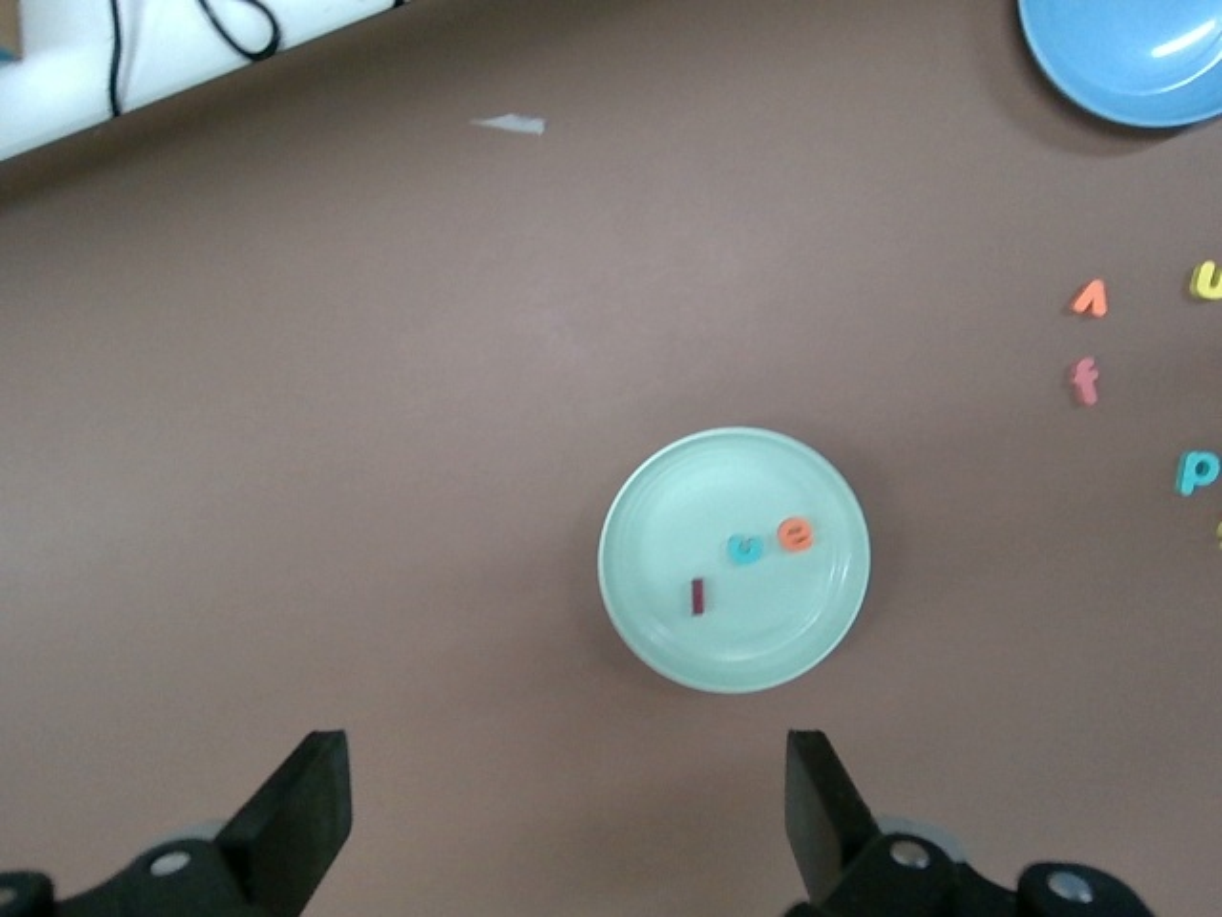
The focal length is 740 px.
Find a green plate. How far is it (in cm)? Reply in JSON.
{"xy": [778, 610], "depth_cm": 56.1}
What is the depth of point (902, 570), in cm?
56.0
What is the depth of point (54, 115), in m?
0.556
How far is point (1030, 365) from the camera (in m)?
0.539
